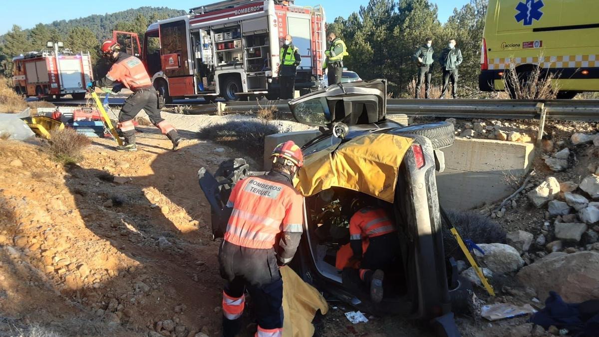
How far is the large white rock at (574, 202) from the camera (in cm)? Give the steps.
Edges: (564, 192), (585, 207)
True size ≈ 27.6 cm
Apparent size = √((585 − 564)² + (207 − 192)²) = 26 px
Focal length ≈ 430 px
Depth = focal length × true size / apparent size = 430 × 27.6 / 26 = 456.5 cm
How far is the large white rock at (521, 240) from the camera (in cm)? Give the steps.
Edges: (506, 241), (533, 241)
True size ≈ 27.9 cm
Apparent size = 533 − 506 = 27 px
Depth = focal length × true size / apparent size = 430 × 27.9 / 27 = 444.3 cm
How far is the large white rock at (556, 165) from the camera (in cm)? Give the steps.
Edges: (544, 162), (568, 166)
True size ≈ 29.3 cm
Apparent size = √((568 − 544)² + (166 − 162)²) = 24 px
Depth = focal length × true size / apparent size = 430 × 29.3 / 24 = 525.0 cm
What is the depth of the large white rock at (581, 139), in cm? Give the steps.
Edges: (570, 138), (594, 138)
True size ≈ 29.7 cm
Apparent size = 594 − 570 = 24 px
Depth = focal length × true size / apparent size = 430 × 29.7 / 24 = 532.1 cm
